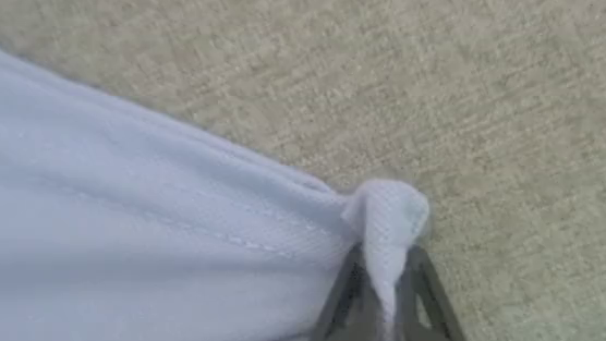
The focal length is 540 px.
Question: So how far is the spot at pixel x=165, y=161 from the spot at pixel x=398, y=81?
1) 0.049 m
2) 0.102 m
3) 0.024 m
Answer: 1

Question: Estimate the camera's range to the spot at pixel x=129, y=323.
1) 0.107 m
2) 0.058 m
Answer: 1

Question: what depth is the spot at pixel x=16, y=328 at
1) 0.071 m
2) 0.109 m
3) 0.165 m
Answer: 2

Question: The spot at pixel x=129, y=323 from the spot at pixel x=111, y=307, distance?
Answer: 0.005 m

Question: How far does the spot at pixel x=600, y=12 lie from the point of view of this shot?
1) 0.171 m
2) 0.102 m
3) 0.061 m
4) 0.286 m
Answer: 2

